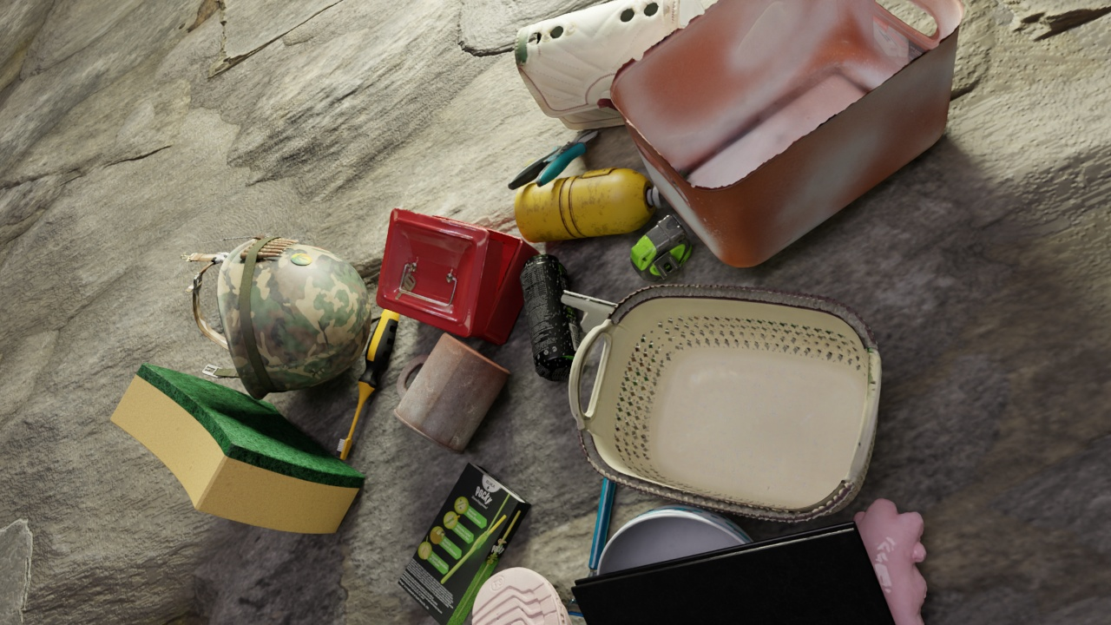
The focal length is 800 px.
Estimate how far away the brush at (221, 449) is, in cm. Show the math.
Edge pixels: (123, 396), (343, 520)
Physical span across the view ≈ 29.5 cm
Apparent span = √((343 - 123)² + (520 - 396)²) = 253 px
Distance = focal length × physical span / apparent span = 800 × 29.5 / 253 = 93.3 cm
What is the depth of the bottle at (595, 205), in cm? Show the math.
Edge pixels: (514, 212), (658, 196)
Physical span across the view ≈ 15.9 cm
Apparent span = √((658 - 514)² + (212 - 196)²) = 145 px
Distance = focal length × physical span / apparent span = 800 × 15.9 / 145 = 87.7 cm
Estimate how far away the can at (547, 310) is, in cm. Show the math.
Edge pixels: (540, 254), (564, 381)
Physical span across the view ≈ 14.0 cm
Apparent span = √((564 - 540)² + (381 - 254)²) = 129 px
Distance = focal length × physical span / apparent span = 800 × 14.0 / 129 = 86.8 cm
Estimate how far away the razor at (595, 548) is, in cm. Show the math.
Edge pixels: (613, 481), (574, 617)
Physical span across the view ≈ 13.5 cm
Apparent span = √((613 - 574)² + (617 - 481)²) = 141 px
Distance = focal length × physical span / apparent span = 800 × 13.5 / 141 = 76.6 cm
